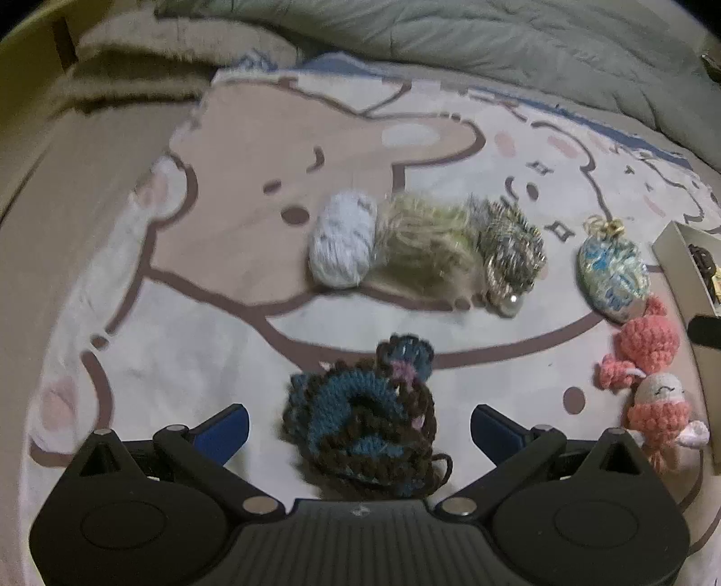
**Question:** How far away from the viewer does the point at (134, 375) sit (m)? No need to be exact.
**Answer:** roughly 0.19m

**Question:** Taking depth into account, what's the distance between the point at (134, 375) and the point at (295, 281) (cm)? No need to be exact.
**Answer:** roughly 14cm

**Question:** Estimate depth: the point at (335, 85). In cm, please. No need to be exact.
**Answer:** roughly 36cm

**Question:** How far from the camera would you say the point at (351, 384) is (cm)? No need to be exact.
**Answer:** roughly 16cm

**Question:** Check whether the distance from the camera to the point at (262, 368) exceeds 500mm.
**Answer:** nope

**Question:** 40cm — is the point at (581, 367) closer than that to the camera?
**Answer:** yep

